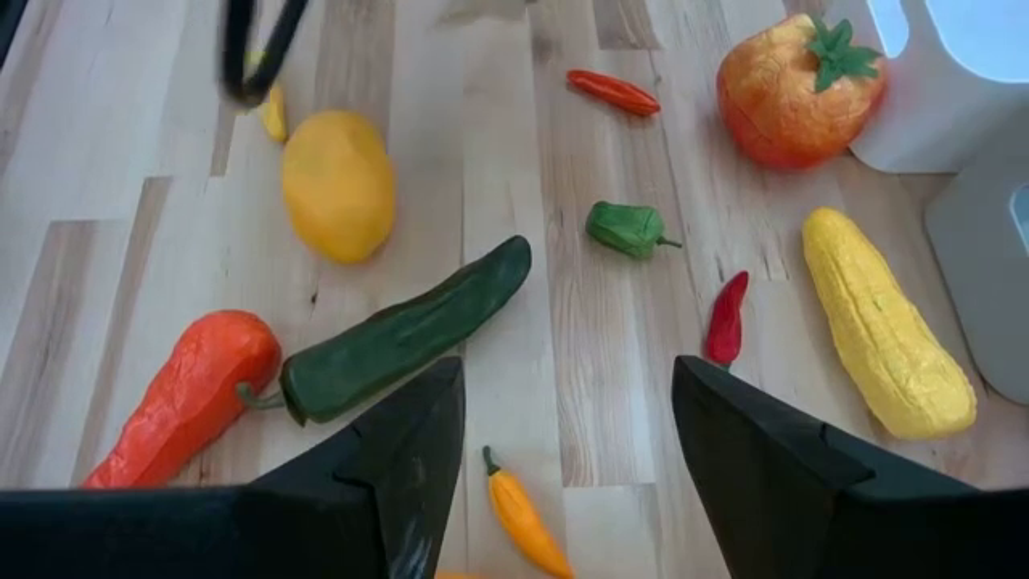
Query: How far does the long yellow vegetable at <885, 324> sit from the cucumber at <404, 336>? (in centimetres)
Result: 21.8 cm
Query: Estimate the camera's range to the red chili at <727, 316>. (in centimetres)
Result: 26.3 cm
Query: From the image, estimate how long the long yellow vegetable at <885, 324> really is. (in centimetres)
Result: 11.4 cm
